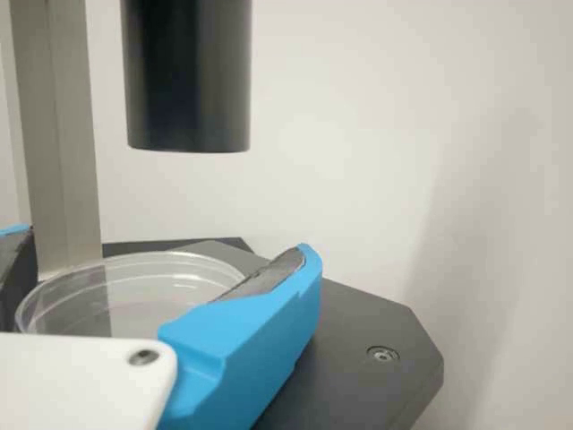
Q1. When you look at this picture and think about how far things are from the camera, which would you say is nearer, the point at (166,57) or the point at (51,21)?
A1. the point at (166,57)

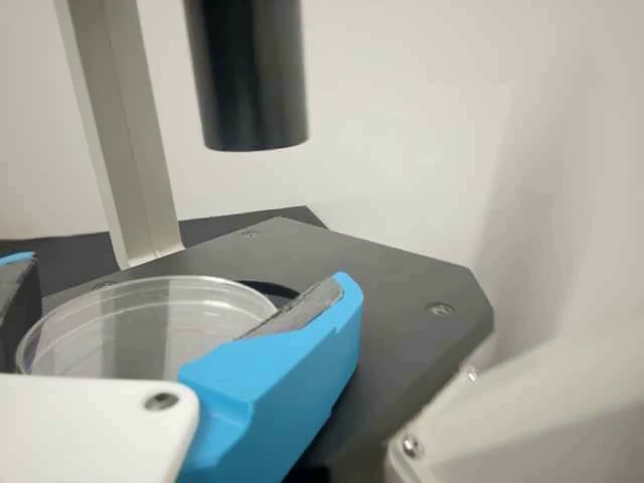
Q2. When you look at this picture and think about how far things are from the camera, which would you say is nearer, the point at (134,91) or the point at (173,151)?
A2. the point at (134,91)

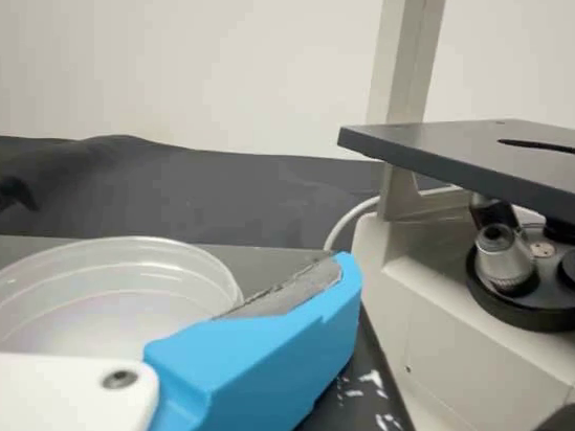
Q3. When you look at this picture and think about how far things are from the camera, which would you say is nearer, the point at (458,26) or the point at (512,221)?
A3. the point at (512,221)

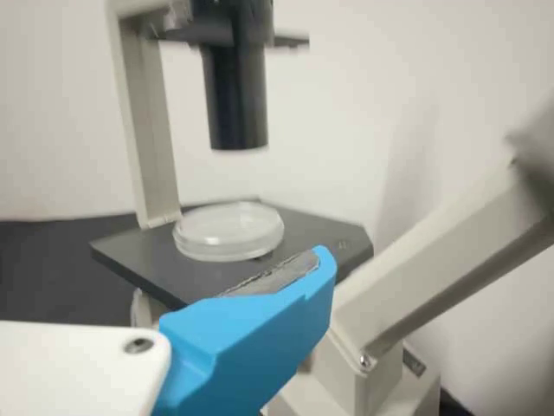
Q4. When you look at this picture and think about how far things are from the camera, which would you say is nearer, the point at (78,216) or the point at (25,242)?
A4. the point at (25,242)

